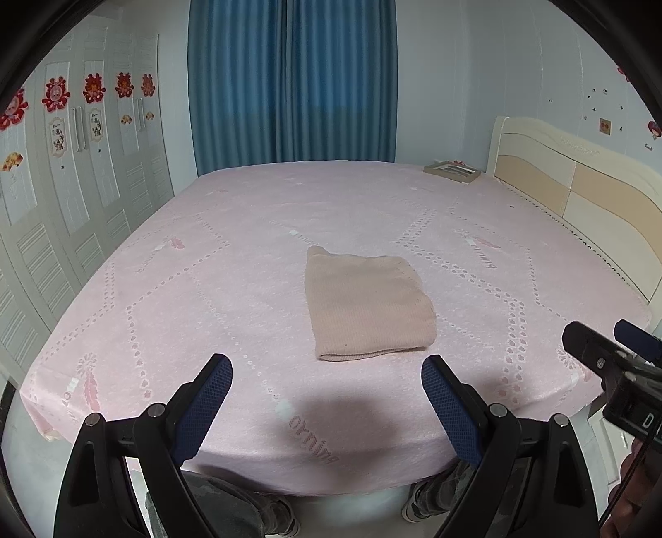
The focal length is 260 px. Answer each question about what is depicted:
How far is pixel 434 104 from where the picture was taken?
1792mm

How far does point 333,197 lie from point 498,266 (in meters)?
0.668

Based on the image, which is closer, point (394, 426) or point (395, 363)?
point (394, 426)

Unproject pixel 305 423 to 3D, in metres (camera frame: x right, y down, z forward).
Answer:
(-0.028, 0.179, 0.303)

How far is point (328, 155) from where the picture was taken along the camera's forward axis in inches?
82.80

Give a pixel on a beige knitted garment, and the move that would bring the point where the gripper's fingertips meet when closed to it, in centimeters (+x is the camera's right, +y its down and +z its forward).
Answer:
(366, 306), offset (6.1, -0.5, 26.4)

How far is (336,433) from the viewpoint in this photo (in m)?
0.290

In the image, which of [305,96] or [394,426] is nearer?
[394,426]

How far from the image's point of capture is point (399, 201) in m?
0.963

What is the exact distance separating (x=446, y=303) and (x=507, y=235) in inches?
22.24

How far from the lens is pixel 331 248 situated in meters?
0.662

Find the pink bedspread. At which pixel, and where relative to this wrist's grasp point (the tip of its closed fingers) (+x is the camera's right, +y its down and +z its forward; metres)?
(207,268), offset (-0.303, -0.082, 0.465)

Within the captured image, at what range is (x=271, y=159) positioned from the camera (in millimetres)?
2078

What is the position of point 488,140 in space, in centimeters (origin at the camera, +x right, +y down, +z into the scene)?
(144.2, -131.4, 166.8)

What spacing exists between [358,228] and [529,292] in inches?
21.01

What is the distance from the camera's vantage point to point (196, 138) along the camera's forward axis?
1844mm

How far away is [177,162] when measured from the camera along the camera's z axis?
2.029 meters

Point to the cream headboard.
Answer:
[579, 194]

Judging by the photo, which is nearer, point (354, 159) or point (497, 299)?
point (497, 299)

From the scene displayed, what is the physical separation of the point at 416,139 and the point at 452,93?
66.6 cm
